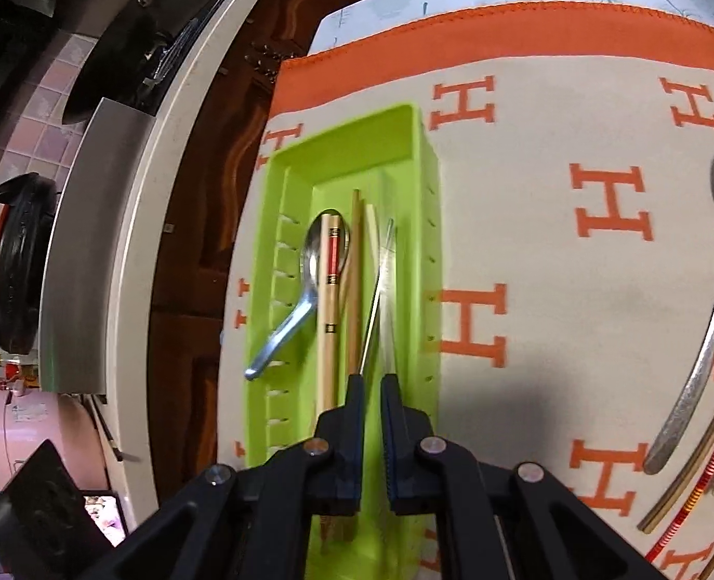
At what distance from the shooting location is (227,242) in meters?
0.40

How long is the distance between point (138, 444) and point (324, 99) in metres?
0.40

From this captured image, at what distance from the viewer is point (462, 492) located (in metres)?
0.06

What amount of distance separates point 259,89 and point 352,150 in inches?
13.13

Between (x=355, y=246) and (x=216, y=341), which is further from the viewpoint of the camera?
(x=216, y=341)

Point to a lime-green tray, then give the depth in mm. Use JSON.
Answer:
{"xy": [349, 135], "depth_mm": 186}

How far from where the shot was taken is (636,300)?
0.11m

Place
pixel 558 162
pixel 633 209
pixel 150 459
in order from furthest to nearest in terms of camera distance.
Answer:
pixel 150 459 > pixel 558 162 > pixel 633 209

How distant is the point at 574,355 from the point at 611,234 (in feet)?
0.22

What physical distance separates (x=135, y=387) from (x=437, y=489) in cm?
32.7

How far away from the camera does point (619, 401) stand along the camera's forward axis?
11.1 cm

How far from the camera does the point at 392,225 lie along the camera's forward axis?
193 millimetres

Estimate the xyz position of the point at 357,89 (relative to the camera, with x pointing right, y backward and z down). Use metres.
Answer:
(-0.001, -0.240, -0.177)

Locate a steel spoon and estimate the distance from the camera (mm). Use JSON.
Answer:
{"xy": [313, 254], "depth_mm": 215}

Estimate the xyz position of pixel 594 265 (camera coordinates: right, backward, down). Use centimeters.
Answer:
(12.2, -13.0, -1.4)

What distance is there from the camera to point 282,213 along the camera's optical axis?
221 millimetres

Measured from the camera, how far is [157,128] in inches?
11.48

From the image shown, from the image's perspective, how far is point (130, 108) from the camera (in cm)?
27.7

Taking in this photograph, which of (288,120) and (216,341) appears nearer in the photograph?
(288,120)

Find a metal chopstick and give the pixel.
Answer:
(376,296)
